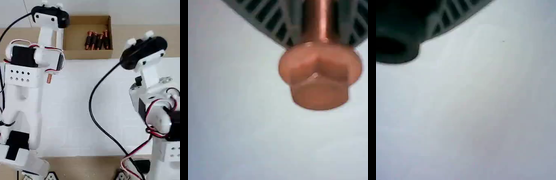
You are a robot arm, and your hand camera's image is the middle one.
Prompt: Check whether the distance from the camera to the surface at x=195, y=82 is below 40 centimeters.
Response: yep

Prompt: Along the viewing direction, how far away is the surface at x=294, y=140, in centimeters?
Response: The depth of the surface at x=294, y=140 is 30.5 centimeters.

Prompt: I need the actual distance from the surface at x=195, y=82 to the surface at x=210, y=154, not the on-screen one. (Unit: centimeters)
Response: The straight-line distance between the surface at x=195, y=82 and the surface at x=210, y=154 is 11.9 centimeters.

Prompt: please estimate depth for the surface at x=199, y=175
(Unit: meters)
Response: The surface at x=199, y=175 sits 0.298 meters from the camera.

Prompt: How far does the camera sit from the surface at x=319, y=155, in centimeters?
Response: The depth of the surface at x=319, y=155 is 30.9 centimeters.

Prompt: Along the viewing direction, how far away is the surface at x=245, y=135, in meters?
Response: The depth of the surface at x=245, y=135 is 0.299 meters.

